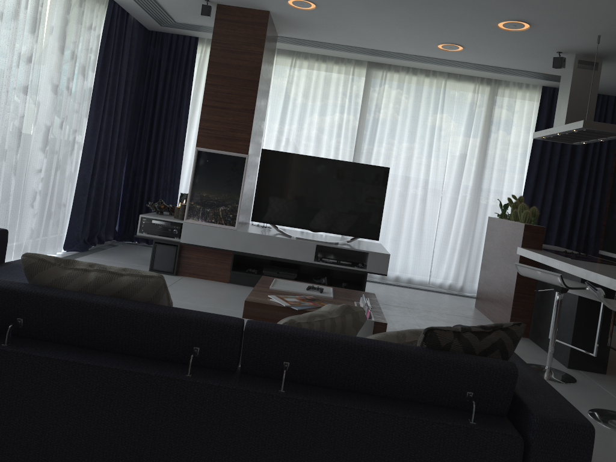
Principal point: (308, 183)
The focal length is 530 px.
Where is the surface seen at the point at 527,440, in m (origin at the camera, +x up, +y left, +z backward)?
(-0.73, -0.62, -1.50)

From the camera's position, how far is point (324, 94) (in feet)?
20.9

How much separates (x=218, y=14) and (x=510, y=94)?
11.6ft

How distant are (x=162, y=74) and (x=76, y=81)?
1.50 metres

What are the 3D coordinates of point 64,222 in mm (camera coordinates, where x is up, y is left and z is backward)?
(-373, 2350, -5119)

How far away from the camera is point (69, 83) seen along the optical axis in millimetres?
4738

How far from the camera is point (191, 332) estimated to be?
159cm

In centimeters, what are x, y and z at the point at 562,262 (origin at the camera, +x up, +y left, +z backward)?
(-55, -176, -367)

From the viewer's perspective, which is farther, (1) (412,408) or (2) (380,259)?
(2) (380,259)

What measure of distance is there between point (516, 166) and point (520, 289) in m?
2.17

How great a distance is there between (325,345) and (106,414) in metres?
0.66

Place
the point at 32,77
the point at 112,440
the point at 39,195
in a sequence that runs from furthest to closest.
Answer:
the point at 39,195, the point at 32,77, the point at 112,440

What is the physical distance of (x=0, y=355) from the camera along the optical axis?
1538 millimetres

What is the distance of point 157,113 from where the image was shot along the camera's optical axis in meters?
6.34

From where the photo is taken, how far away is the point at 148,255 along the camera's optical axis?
5696mm

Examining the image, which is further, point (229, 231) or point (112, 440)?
point (229, 231)

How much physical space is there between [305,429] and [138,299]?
2.08 ft

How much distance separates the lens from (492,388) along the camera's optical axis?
5.13 ft

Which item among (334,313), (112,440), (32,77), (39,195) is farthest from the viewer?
(39,195)

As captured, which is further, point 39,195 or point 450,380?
point 39,195

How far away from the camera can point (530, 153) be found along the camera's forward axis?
6276 millimetres

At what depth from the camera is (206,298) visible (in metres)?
4.24

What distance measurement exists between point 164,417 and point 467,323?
375 centimetres
